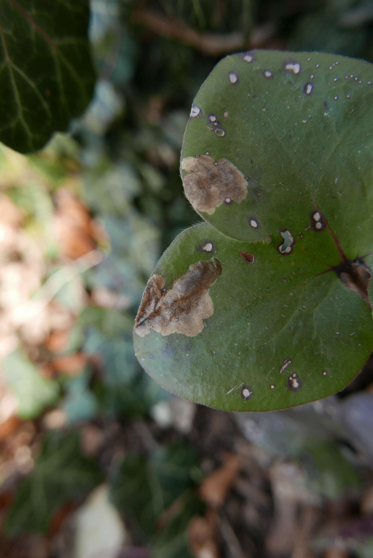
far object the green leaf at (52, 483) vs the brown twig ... the green leaf
